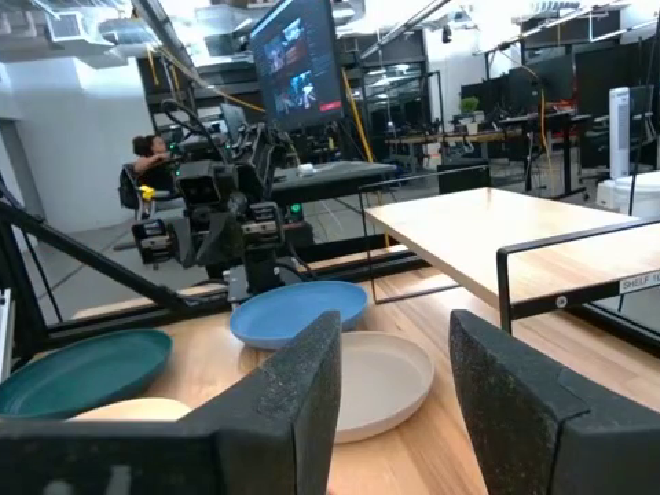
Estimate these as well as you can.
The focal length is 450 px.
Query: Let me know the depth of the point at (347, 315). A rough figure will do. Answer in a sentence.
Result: The estimated depth of the point at (347, 315) from the camera is 59 cm.
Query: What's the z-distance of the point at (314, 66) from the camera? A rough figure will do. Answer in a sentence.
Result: Measured from the camera, the point at (314, 66) is 123 cm away.
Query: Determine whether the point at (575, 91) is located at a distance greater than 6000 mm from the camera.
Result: no
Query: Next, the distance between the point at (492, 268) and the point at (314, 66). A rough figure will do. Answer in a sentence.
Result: The distance separating the point at (492, 268) and the point at (314, 66) is roughly 106 cm.
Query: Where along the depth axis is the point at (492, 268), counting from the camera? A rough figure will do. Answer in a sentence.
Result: Looking through the camera, the point at (492, 268) is about 32 cm away.
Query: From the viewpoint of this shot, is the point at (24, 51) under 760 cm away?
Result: yes
